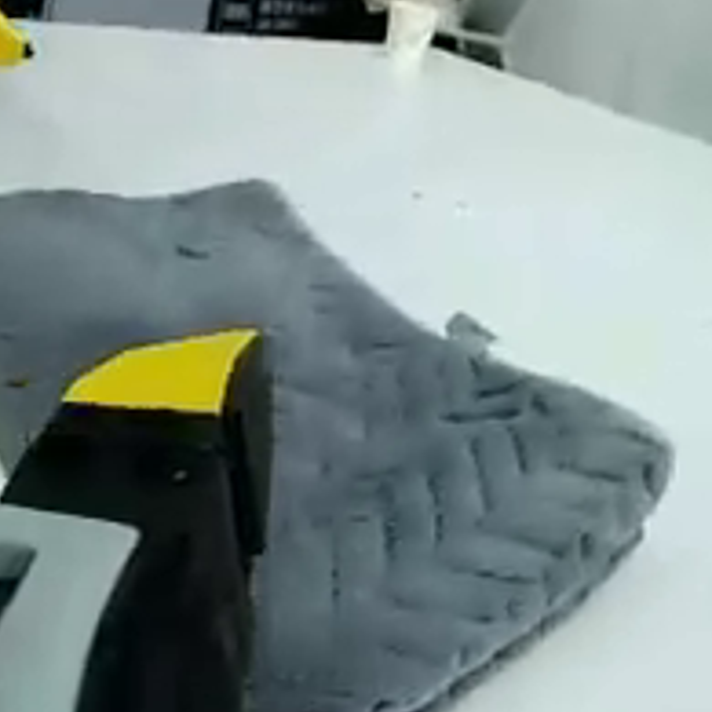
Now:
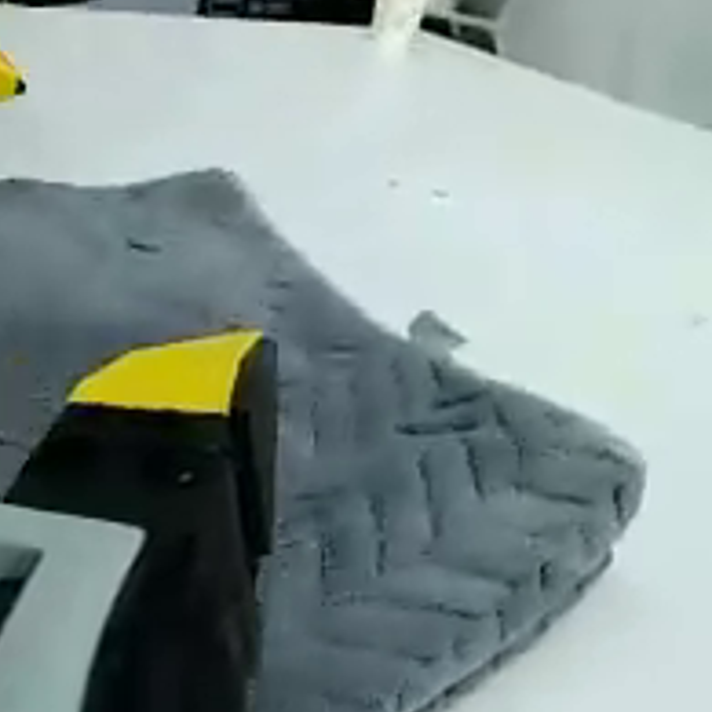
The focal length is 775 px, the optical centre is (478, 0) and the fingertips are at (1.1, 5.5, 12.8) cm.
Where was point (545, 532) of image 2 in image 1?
[584, 507]
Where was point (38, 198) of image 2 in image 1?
[89, 208]
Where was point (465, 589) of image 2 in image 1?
[515, 557]
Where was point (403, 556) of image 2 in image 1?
[458, 528]
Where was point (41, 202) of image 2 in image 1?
[93, 212]
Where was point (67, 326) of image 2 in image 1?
[129, 329]
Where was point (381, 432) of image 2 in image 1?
[428, 420]
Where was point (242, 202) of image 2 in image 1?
[283, 211]
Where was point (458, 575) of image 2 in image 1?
[508, 544]
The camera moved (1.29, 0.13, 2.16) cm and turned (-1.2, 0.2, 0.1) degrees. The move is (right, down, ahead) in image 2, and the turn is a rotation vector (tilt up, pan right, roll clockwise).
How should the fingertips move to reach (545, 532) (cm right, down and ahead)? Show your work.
In image 1: (584, 507)
Lens distortion: too large to triangulate
Depth by eye ≈ 17.5 cm
Right of the camera ≈ 1.8 cm
Down from the camera ≈ 14.6 cm
Offset = (right, down, depth) - fingertips = (1.8, 14.6, 17.5) - (1.1, 5.5, 12.8) = (0.7, 9.1, 4.7) cm
Between the fingers? no
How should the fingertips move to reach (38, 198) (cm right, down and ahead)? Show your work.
In image 1: (89, 208)
Lens distortion: too large to triangulate
Depth by eye ≈ 27.7 cm
Right of the camera ≈ -18.3 cm
Down from the camera ≈ 8.3 cm
Offset = (right, down, depth) - fingertips = (-18.3, 8.3, 27.7) - (1.1, 5.5, 12.8) = (-19.4, 2.8, 14.9) cm
Between the fingers? no
